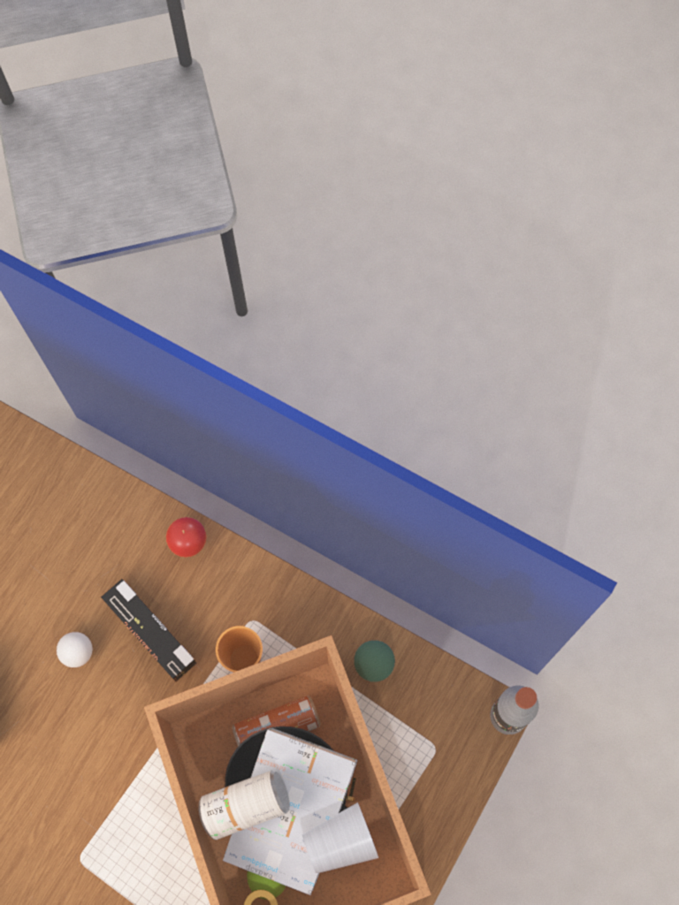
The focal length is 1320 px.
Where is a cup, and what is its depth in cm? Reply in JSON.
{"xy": [239, 649], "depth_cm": 215.9}
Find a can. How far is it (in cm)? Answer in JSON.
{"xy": [244, 804], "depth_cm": 191.5}
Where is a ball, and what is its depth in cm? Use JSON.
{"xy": [374, 660], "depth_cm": 209.1}
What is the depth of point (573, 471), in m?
2.97
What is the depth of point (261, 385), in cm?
304.1
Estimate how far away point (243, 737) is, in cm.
206.4
